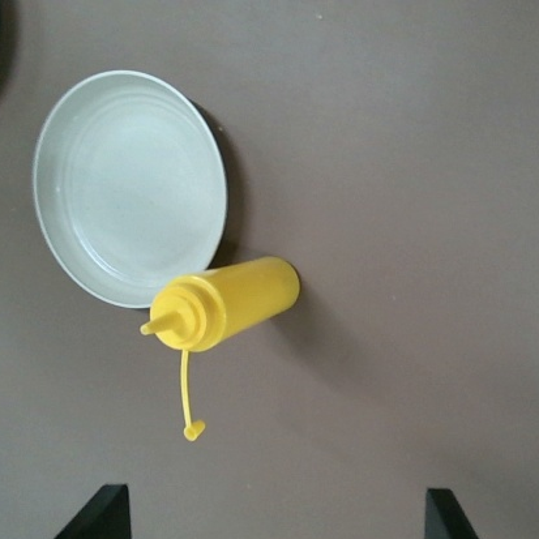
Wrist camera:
How should I move, left or right, to get my gripper in line with the yellow squeeze bottle? Use a full sentence.

Horizontally, the yellow squeeze bottle is offset from the gripper to the left.

how far till the fingertips are even with the yellow squeeze bottle
Use a full sentence.

Measured along the approach axis, the fingertips are short of the yellow squeeze bottle by 4.9 inches.

